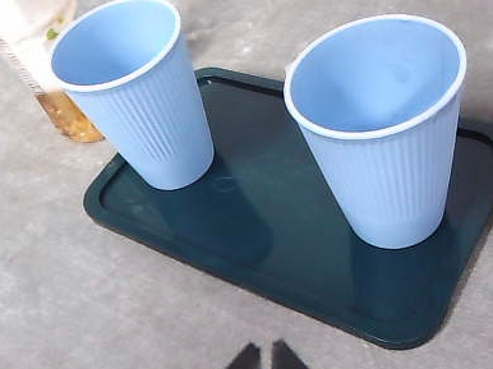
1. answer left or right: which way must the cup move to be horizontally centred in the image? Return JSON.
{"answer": "left"}
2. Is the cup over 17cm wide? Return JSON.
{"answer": false}
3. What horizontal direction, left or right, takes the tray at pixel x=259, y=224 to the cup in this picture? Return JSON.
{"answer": "right"}
